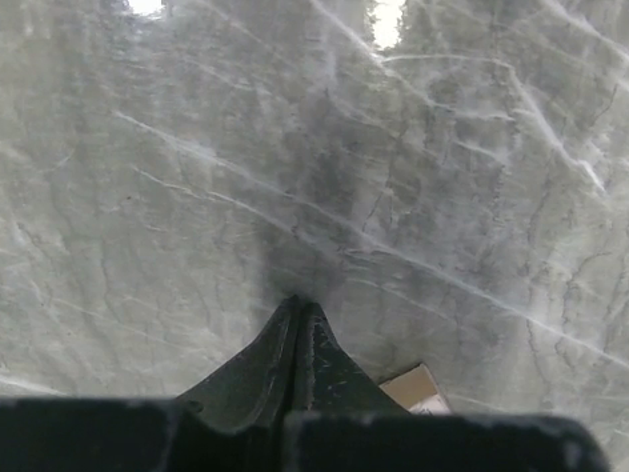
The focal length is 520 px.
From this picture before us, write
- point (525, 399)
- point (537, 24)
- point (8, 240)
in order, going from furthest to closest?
1. point (525, 399)
2. point (8, 240)
3. point (537, 24)

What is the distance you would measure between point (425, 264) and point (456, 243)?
0.010 meters

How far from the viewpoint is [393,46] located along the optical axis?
0.383 feet

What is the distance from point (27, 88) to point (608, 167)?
142 mm

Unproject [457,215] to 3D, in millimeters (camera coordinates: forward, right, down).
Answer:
(137, 38, -5)

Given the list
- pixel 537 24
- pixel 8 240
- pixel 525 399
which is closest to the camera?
pixel 537 24

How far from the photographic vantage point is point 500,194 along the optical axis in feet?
0.442

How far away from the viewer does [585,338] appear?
0.159 m

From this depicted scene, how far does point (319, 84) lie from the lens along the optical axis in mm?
121

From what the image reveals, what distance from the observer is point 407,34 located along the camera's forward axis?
11.5 centimetres

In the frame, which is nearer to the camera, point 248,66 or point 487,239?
point 248,66

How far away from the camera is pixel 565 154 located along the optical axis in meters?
0.130

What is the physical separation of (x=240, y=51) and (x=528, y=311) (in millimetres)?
109

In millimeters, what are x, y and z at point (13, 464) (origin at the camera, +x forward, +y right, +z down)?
(32, -18, 14)

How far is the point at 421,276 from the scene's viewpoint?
0.481 feet

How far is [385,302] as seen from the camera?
0.151 metres

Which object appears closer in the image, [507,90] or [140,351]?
[507,90]

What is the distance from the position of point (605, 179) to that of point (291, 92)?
0.084 metres

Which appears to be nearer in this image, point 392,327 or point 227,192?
point 227,192

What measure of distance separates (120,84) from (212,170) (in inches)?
1.11

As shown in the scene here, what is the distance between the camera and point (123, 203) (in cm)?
13.4

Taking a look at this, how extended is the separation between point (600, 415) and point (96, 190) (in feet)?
0.578

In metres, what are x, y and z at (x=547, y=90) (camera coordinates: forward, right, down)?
(0.122, 0.055, -0.034)
